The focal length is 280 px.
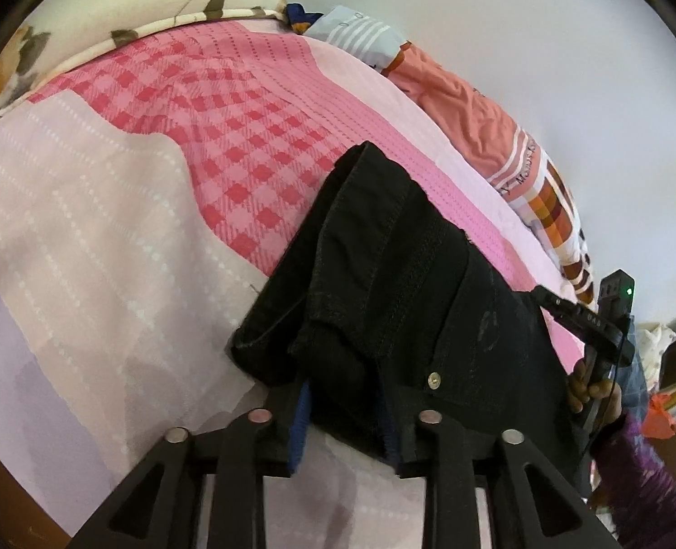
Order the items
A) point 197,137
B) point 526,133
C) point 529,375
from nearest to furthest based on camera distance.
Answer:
point 197,137, point 529,375, point 526,133

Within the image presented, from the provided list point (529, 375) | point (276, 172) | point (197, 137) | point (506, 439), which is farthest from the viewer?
point (529, 375)

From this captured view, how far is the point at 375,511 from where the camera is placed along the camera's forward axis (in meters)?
0.10

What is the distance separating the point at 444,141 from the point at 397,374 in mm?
404

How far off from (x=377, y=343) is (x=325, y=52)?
0.39 m

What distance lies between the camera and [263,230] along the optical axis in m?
0.16

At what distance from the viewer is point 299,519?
83 mm

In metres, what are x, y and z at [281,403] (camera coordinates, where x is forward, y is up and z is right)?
(0.083, -0.042, -0.019)

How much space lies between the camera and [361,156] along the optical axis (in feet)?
0.52

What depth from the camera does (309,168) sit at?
20.3cm

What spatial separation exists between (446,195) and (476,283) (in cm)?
16.5

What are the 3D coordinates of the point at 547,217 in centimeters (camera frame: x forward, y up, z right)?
(45.9, 12.8, 44.3)

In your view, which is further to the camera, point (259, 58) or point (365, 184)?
point (259, 58)

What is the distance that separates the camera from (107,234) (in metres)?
0.09

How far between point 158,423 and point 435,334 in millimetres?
148

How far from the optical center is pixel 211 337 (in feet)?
0.36

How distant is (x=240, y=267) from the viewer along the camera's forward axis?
0.463ft

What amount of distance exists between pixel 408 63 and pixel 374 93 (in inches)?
4.07

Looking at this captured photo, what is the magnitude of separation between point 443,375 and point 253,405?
0.11m

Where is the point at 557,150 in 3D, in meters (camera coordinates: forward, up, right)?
(0.466, 0.311, 0.527)

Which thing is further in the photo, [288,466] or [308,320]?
[308,320]

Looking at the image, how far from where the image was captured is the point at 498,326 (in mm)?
202

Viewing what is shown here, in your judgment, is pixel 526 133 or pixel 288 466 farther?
pixel 526 133
